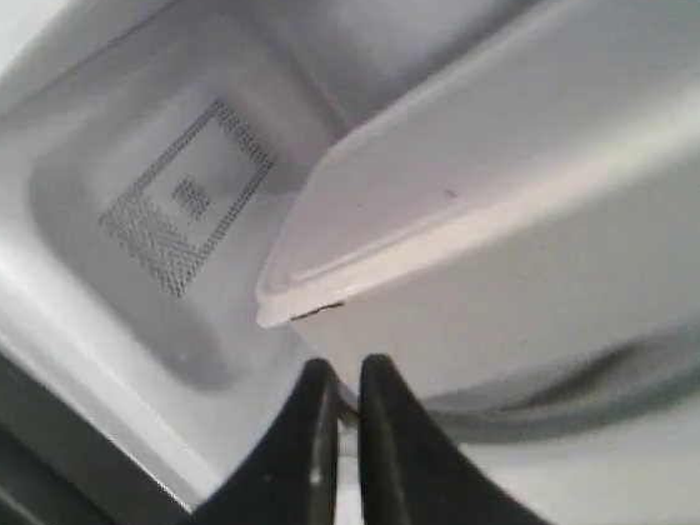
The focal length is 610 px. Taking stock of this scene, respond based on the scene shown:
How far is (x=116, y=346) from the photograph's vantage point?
24.5 cm

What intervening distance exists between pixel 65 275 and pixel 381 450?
0.621ft

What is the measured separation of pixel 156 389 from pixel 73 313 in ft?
0.152

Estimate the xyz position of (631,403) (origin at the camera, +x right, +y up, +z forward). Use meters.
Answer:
(0.089, -0.044, 0.198)

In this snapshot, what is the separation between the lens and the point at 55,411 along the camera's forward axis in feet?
0.755

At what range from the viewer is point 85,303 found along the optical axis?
23.9cm

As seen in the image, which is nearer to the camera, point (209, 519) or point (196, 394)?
point (209, 519)

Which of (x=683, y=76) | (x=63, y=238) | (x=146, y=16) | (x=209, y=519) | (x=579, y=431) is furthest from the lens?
(x=146, y=16)

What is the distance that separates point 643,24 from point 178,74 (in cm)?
23.7

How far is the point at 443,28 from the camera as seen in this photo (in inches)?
15.43

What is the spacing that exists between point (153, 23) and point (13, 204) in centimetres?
14.4

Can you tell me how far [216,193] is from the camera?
34.7cm

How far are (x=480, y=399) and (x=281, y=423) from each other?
154mm

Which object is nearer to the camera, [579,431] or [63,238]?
[579,431]

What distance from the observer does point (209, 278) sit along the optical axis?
316mm

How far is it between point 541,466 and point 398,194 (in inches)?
4.06

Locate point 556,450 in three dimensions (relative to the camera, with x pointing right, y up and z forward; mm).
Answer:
(66, -60, 201)

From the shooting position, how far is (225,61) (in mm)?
375

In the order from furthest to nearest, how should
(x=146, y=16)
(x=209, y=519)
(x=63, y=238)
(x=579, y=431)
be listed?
(x=146, y=16)
(x=63, y=238)
(x=579, y=431)
(x=209, y=519)

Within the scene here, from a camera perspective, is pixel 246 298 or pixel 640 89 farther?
pixel 246 298

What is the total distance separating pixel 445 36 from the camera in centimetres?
39.5

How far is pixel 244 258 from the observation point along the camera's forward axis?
13.53 inches

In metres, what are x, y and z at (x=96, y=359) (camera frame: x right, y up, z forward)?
(-0.096, -0.037, 0.236)
